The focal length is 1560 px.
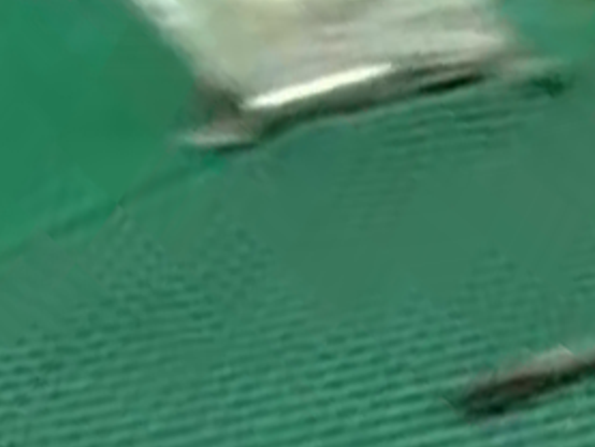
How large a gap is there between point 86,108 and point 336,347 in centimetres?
74.5

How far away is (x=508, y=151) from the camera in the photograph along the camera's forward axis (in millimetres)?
759

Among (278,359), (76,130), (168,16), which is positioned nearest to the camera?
(278,359)

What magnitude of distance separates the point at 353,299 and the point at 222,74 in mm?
124

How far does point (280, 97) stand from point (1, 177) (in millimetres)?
661

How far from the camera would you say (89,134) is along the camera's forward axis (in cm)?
143.1

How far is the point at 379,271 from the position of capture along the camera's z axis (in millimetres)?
732

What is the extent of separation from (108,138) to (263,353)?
762mm

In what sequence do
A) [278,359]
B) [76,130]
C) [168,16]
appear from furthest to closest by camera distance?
[76,130], [168,16], [278,359]

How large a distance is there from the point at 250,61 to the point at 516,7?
154 millimetres

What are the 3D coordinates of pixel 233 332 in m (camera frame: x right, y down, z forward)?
(-0.029, 0.050, 0.715)

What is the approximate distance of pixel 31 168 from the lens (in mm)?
1390

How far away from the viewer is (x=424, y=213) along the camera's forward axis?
74.6 centimetres

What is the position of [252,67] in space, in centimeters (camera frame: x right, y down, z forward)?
(-2.1, -7.4, 74.6)

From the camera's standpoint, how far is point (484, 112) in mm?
769

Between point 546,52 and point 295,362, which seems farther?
point 546,52

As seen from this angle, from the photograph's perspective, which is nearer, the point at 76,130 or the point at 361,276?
the point at 361,276

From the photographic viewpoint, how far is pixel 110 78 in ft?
4.634

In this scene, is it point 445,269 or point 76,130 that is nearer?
point 445,269

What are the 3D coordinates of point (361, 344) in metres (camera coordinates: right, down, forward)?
(0.030, 0.056, 0.718)

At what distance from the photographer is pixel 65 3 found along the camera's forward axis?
1340 millimetres

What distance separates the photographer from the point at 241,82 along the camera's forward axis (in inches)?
29.23

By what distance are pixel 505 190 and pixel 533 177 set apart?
15 mm
